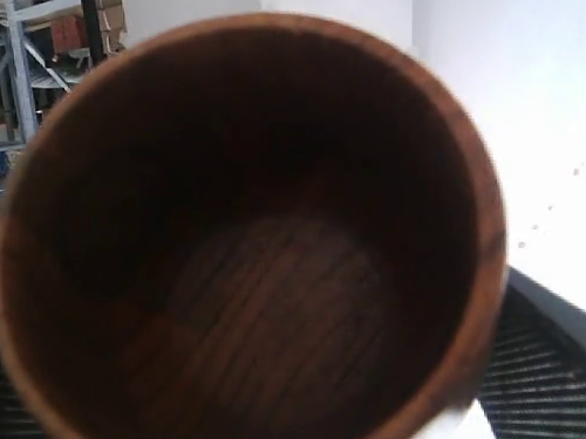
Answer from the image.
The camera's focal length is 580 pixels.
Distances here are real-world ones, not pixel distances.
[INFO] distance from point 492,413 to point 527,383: 2 cm
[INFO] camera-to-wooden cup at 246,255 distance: 13 cm
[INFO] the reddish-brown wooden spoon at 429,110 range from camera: no reddish-brown wooden spoon in view
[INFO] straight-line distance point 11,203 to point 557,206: 49 cm
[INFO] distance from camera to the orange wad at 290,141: not in view
